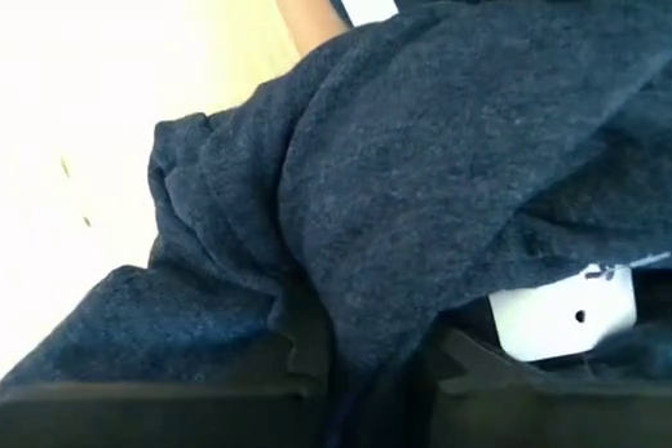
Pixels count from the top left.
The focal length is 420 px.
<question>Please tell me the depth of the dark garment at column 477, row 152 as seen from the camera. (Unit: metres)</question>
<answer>Roughly 0.075 metres from the viewpoint.</answer>
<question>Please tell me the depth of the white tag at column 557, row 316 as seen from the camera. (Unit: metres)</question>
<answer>Roughly 0.085 metres from the viewpoint.</answer>
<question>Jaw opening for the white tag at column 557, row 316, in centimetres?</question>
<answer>Around 1.6 centimetres, I'd say.</answer>
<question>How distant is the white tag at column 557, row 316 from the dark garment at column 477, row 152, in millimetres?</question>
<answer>Looks like 39 millimetres.</answer>
